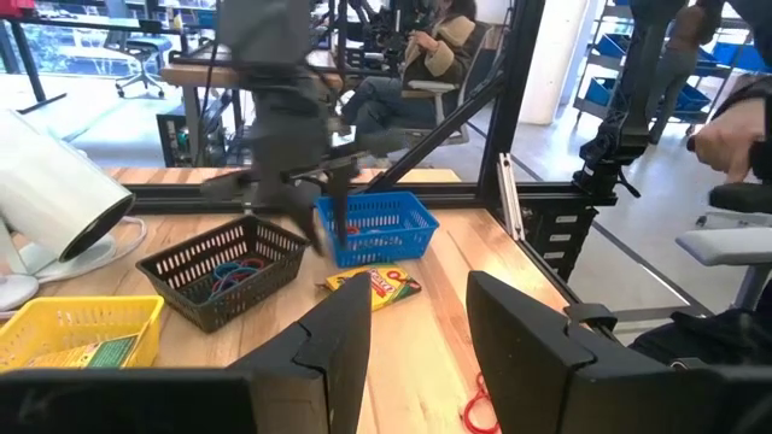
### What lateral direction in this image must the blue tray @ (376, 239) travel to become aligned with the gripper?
Right.

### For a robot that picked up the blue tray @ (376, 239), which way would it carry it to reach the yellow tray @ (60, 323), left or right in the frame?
Left.

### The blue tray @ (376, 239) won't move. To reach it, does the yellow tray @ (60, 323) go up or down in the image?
Up.

